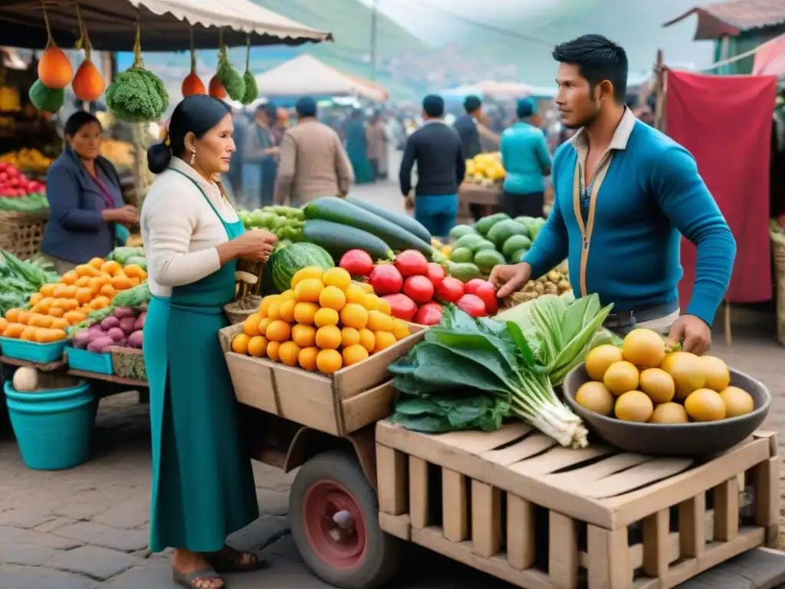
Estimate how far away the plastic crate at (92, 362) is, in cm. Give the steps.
Opposite edges: (66, 356), (112, 364)
Real size ≈ 26.0 cm
Size in the image = √((112 − 66)² + (364 − 356)²) = 47 px
Focal length ≈ 910 px
Distance from the camera = focal length × real size ÷ size in the image = 910 × 26.0 ÷ 47 = 503.4 cm
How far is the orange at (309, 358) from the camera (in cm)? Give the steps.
Opposite edges: (308, 346), (308, 371)
Real size ≈ 8.6 cm
Size in the image = 371 − 346 = 25 px
Distance from the camera = focal length × real size ÷ size in the image = 910 × 8.6 ÷ 25 = 313.0 cm
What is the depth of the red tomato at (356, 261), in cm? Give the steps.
Opposite edges: (339, 263), (373, 263)
Real size ≈ 15.6 cm
Size in the image = 373 − 339 = 34 px
Distance from the camera = focal length × real size ÷ size in the image = 910 × 15.6 ÷ 34 = 417.5 cm
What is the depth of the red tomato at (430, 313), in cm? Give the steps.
Opposite edges: (415, 313), (442, 313)
Real size ≈ 11.5 cm
Size in the image = 442 − 415 = 27 px
Distance from the camera = focal length × real size ÷ size in the image = 910 × 11.5 ÷ 27 = 387.6 cm
